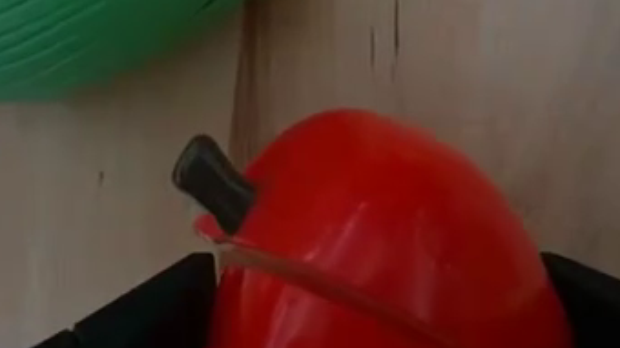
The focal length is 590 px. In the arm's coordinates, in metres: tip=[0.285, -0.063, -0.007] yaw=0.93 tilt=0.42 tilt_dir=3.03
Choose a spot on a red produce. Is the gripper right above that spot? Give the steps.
Red produce: at (385, 334)
Where the gripper would land: (377, 287)
Gap right in the picture ≈ 0.006 m
Gap up in the picture ≈ 0.000 m
Picture right, in the arm's axes = (cos(yaw), sin(yaw)) = (cos(0.93), sin(0.93)) = (0.598, 0.802)
Picture up, in the arm's axes = (-sin(yaw), cos(yaw)) = (-0.802, 0.598)
Move = gap right · picture right + gap up · picture up = 0.006 · (0.598, 0.802) + 0.000 · (-0.802, 0.598) = (0.004, 0.005) m
Target = tip + move = (0.285, -0.063) + (0.004, 0.005) = (0.289, -0.058) m
Distance to move = √(0.004² + 0.005²) = 0.006 m
Lined up (within 0.02 m)? 0.006 < 0.02, so yes
